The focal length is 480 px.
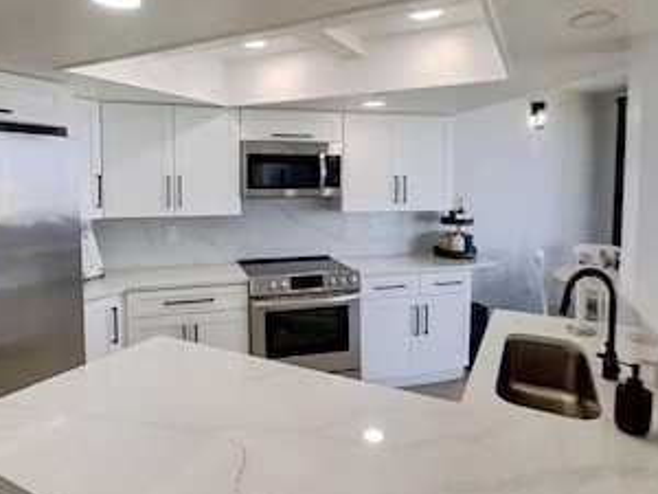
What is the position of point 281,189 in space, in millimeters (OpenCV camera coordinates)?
(-357, -434, 3422)

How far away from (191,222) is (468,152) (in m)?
2.48

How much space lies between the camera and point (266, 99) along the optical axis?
3.04 metres

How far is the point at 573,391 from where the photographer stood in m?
1.99

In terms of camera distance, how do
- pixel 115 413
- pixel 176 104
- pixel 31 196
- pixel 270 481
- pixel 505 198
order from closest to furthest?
pixel 270 481 → pixel 115 413 → pixel 31 196 → pixel 176 104 → pixel 505 198

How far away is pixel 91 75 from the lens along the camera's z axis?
2.23 meters

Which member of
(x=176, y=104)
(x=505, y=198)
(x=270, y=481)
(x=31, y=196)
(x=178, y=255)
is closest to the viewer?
(x=270, y=481)

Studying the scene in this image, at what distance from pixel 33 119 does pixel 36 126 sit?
0.06m

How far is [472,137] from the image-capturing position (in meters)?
4.27

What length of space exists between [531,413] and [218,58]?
269cm

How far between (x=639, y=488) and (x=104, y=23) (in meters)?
1.90

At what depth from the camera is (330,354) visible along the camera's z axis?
3.42 m

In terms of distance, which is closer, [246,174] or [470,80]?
[470,80]

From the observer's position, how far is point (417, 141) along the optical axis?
3.76 meters

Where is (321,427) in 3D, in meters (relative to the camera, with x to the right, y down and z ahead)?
(-0.03, 0.44, 1.24)

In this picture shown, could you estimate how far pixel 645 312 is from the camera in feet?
5.82

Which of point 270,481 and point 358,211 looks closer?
point 270,481

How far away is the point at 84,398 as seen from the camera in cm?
135

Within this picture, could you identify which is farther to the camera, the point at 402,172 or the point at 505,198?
the point at 505,198

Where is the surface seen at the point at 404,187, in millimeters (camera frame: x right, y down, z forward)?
(582, -494, 3796)

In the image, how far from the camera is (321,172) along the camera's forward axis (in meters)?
3.49

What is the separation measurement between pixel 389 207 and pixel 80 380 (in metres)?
2.73

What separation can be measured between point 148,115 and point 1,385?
1.74 meters
